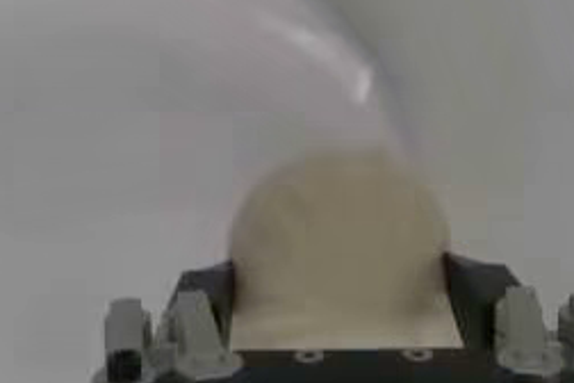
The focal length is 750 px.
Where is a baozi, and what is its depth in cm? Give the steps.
Pixel: (340, 245)
Opposite edges: (228, 251), (449, 247)
Apparent size = √((449 − 228)² + (251 − 247)²) = 221 px
Actual size ≈ 6.8 cm
Distance from the camera = focal length × actual size ÷ apparent size = 750 × 6.8 ÷ 221 = 23.1 cm
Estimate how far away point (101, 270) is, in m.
0.37
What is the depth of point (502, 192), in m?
0.43
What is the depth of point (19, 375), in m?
0.36
